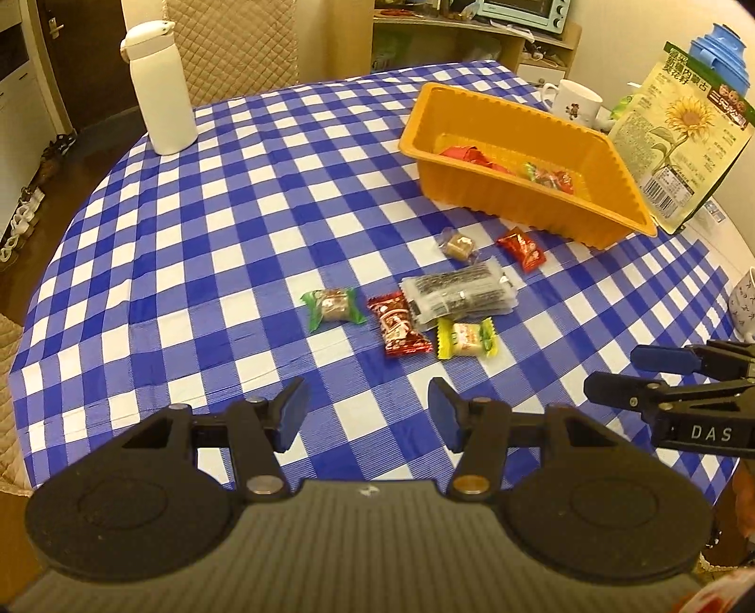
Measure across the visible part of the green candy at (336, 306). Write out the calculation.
Actual size ≈ 3.7 cm
Endpoints: (308, 312), (357, 303)
Size in the image = sqrt((357 - 308)^2 + (312 - 303)^2) = 50 px
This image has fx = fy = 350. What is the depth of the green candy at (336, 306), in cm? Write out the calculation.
Distance from the camera = focal length * actual size / size in the image = 350 * 3.7 / 50 = 25.9 cm
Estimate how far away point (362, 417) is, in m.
0.222
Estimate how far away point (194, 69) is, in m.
0.850
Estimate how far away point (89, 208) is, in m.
0.333
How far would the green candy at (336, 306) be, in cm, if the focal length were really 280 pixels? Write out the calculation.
Distance from the camera = focal length * actual size / size in the image = 280 * 3.7 / 50 = 20.7 cm
